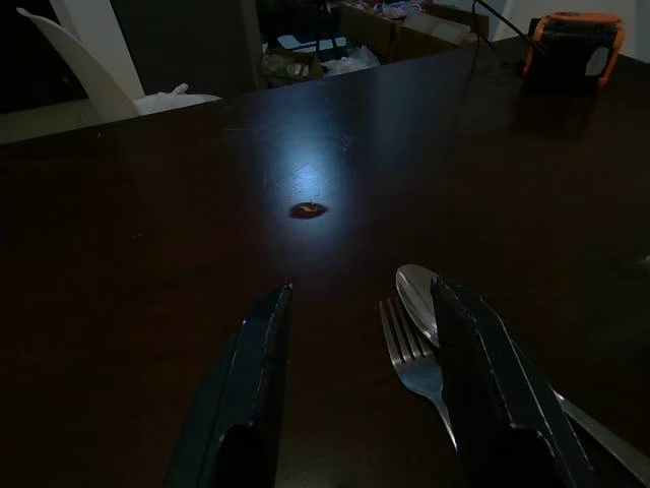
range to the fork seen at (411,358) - 22.5 cm
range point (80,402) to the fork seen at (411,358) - 17.9 cm
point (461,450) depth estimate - 8.5 cm
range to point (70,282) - 29.9 cm
